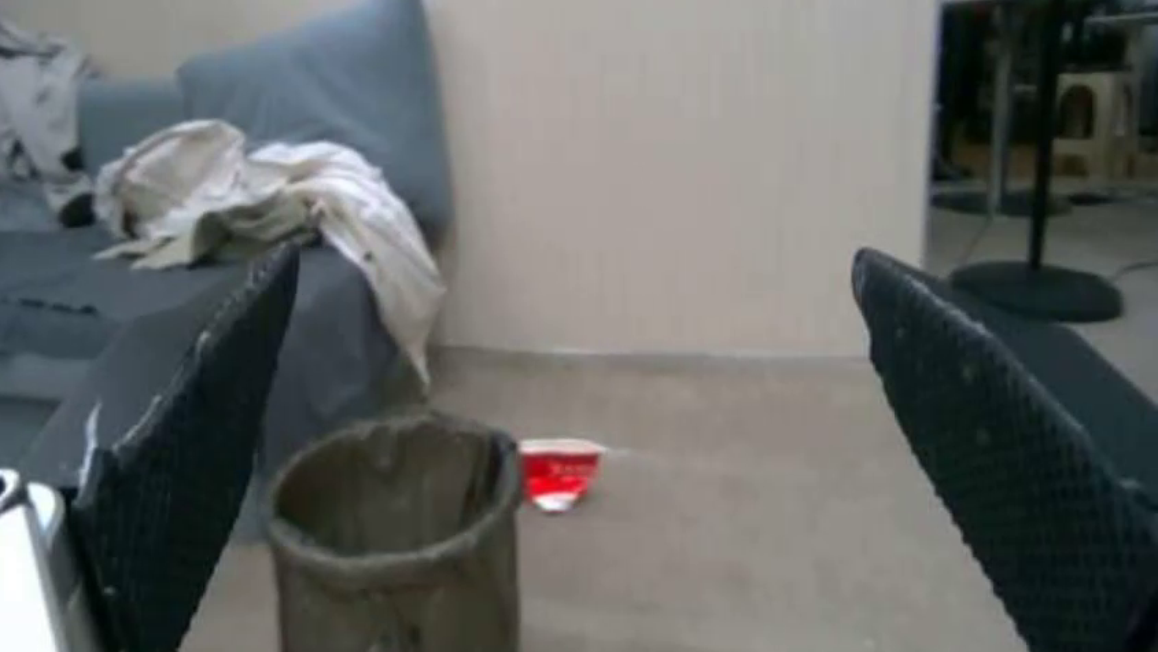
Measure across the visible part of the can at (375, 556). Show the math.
True size ≈ 21.5 cm
Endpoints: (272, 556), (517, 558)
Apparent size = sqrt((517 - 272)^2 + (558 - 556)^2) = 245 px
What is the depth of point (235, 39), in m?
1.738
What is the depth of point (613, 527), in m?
1.056
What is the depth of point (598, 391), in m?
1.481
